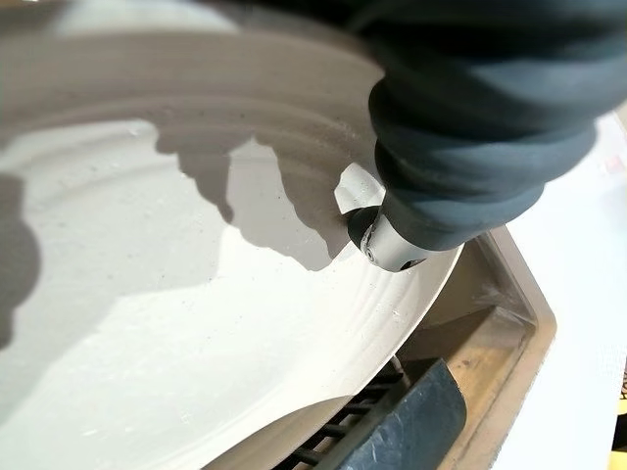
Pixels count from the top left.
- What depth would a depth sensor at the camera report for the spot at pixel [147, 429], in centimetres? Digits only.
= 13.1
- Estimate depth: the spot at pixel [252, 64]. Measure in centimetres. Digits only.
= 9.3
- What's farther from the viewpoint: the spot at pixel [191, 339] or the spot at pixel [272, 84]?
= spot at pixel [191, 339]
- If I'm looking through this camera, how far away is the spot at pixel [151, 308], in centimetres? Digits only.
= 12.8
- Is the spot at pixel [158, 195] in excess of 21 centimetres from the lens? True or false?
= false
- Distance of the spot at pixel [54, 368] relative to the spot at pixel [272, 84], in centimetres? Digits only.
= 13.0
- What is the depth value of the spot at pixel [54, 368], in centimetres? Digits only.
= 11.5
- Distance between the spot at pixel [158, 195] and the spot at pixel [151, 308] please
Measure in centimetres. Digits only.
= 4.8
